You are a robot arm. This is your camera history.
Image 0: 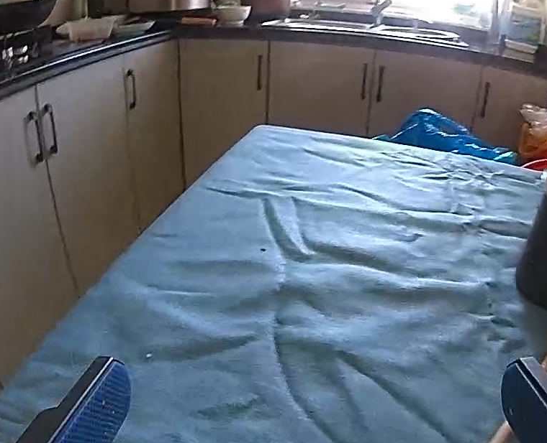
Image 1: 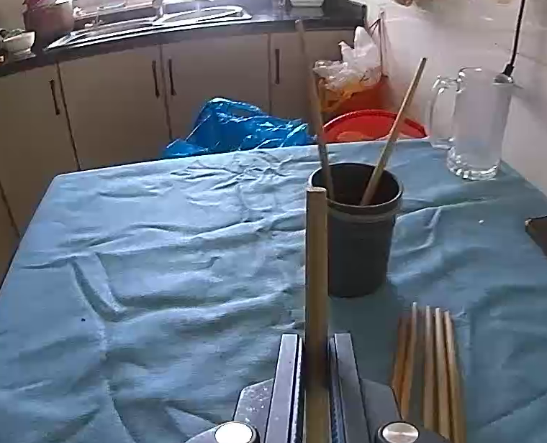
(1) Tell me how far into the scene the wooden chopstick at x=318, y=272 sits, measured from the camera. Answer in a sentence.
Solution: In camera coordinates, the wooden chopstick at x=318, y=272 has a depth of 12 cm.
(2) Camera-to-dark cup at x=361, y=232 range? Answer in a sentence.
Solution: From the viewpoint of this photo, the dark cup at x=361, y=232 is 36 cm away.
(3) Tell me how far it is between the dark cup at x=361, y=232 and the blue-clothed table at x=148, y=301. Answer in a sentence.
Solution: The dark cup at x=361, y=232 and the blue-clothed table at x=148, y=301 are 21 cm apart.
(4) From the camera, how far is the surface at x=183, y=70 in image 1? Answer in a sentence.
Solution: The range from the camera to the surface at x=183, y=70 in image 1 is 142 cm.
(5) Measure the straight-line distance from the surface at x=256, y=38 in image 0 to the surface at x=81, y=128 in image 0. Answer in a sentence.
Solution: The estimated distance from the surface at x=81, y=128 in image 0 to the surface at x=256, y=38 in image 0 is 70 cm.
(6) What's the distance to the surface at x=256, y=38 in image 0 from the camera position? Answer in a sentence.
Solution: In camera coordinates, the surface at x=256, y=38 in image 0 has a depth of 146 cm.
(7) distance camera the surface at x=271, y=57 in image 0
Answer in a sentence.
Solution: The image puts the surface at x=271, y=57 in image 0 at a depth of 148 cm.
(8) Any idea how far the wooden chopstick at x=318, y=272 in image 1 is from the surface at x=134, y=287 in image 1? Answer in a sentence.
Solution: Taking depth into account, the wooden chopstick at x=318, y=272 in image 1 and the surface at x=134, y=287 in image 1 are 34 cm apart.
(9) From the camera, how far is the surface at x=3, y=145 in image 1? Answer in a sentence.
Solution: The surface at x=3, y=145 in image 1 sits 142 cm from the camera.
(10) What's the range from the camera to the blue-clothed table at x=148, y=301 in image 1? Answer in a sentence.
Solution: The camera's distance to the blue-clothed table at x=148, y=301 in image 1 comes out to 40 cm.
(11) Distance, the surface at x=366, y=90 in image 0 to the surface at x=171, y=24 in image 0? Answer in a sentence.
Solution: In the real scene, the surface at x=366, y=90 in image 0 and the surface at x=171, y=24 in image 0 are separated by 74 cm, point to point.
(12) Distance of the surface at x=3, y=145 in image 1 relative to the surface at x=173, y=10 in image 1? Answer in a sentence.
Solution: The surface at x=173, y=10 in image 1 and the surface at x=3, y=145 in image 1 are 89 cm apart.
